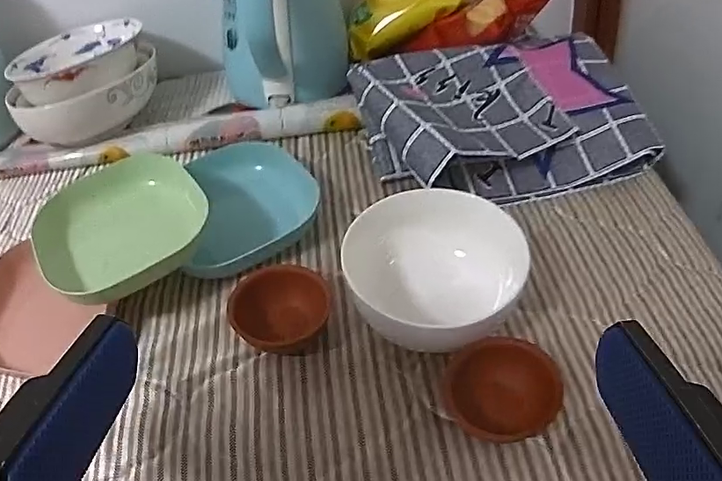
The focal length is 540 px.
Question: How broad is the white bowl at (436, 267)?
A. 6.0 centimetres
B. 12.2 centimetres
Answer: B

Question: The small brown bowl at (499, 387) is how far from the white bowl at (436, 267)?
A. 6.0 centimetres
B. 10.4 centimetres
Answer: B

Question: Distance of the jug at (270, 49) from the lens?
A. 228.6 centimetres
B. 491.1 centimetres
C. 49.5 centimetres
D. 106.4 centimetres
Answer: C

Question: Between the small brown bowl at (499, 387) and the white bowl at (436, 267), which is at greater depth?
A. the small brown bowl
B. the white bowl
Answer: B

